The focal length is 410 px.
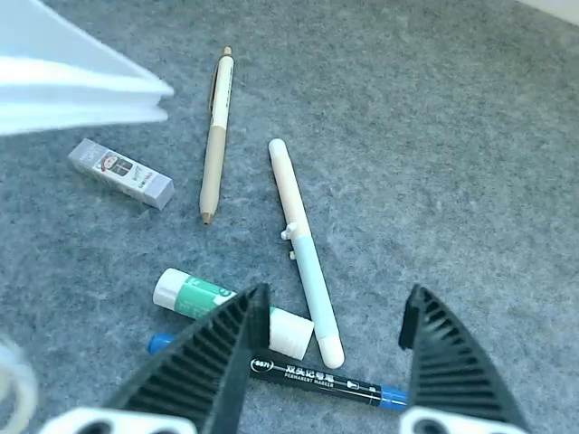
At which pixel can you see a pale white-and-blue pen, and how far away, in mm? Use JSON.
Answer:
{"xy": [303, 249], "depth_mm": 227}

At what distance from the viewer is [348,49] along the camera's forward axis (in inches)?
12.77

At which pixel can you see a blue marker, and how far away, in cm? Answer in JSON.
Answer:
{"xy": [317, 372], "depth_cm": 19.8}

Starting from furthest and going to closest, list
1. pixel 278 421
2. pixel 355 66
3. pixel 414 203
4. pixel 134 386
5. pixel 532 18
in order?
pixel 532 18, pixel 355 66, pixel 414 203, pixel 278 421, pixel 134 386

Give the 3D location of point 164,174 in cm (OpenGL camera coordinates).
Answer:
(-8.3, 2.7, -25.1)

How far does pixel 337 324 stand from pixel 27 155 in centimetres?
21.0

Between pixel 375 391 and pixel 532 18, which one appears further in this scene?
pixel 532 18

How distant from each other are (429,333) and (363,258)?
0.439ft

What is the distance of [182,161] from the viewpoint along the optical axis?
0.257 m

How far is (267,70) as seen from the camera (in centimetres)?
30.4

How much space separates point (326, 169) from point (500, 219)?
116 millimetres

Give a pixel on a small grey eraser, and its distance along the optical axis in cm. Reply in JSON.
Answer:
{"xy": [120, 174], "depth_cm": 23.0}

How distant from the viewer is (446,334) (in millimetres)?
103

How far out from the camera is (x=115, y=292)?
21.4 cm

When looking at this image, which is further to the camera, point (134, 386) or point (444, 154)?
point (444, 154)

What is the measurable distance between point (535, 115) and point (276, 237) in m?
0.226

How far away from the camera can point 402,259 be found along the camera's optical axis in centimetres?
24.0

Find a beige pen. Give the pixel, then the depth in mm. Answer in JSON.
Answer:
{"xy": [215, 136], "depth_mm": 257}

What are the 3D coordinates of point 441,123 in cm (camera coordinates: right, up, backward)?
(10.3, 6.8, -29.7)

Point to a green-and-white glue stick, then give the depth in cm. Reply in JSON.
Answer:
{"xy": [196, 296], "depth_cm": 20.1}

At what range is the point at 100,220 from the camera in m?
0.233

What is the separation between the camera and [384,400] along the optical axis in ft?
0.640
